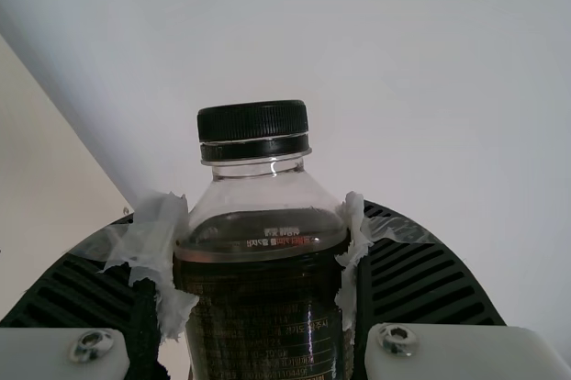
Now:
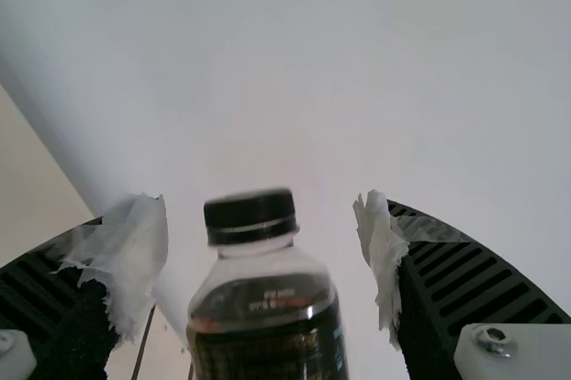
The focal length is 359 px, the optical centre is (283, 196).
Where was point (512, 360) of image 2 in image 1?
on the gripper
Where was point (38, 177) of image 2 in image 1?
[29, 125]
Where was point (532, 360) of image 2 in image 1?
on the gripper
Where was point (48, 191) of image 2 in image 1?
[41, 140]
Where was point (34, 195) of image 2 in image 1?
[26, 144]
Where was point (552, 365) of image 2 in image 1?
on the gripper
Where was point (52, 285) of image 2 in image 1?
on the gripper
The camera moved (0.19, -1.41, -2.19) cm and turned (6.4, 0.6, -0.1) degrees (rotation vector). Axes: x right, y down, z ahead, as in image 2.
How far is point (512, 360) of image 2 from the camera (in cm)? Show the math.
In image 1: it moves with the camera, so can't triangulate
Depth ≈ 6.2 cm
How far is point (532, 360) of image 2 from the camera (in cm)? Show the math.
In image 1: it moves with the camera, so can't triangulate
Depth ≈ 6.2 cm
